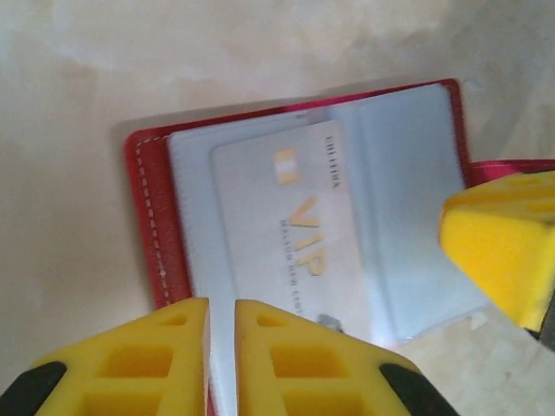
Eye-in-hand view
Sideways and up-down adjustment to point the claw at the pale VIP card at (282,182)?
Answer:
Right by 0.019m / up by 0.007m
How far is the pale VIP card beyond where the jaws currently end, along the gripper axis?
[A] 0.036m
[B] 0.051m
Answer:
B
